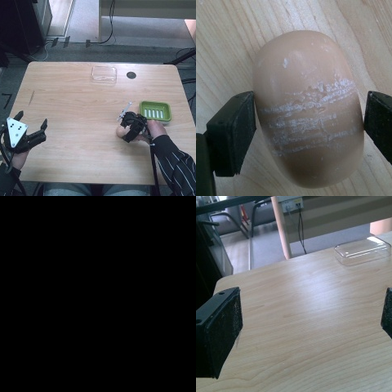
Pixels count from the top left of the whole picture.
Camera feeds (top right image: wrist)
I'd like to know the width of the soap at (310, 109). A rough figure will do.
5 cm

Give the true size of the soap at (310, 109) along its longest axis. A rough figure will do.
7 cm

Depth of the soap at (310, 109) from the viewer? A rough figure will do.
8 cm

